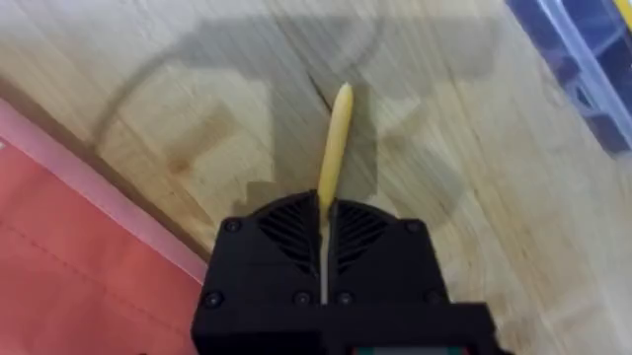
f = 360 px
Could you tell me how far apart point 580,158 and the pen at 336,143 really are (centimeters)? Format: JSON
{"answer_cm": 15.8}

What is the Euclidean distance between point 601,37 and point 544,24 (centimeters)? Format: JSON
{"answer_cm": 2.5}

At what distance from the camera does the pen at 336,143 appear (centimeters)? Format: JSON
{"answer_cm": 19.3}

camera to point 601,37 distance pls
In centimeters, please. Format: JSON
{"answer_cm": 16.6}

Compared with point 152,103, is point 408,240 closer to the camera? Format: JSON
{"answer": true}

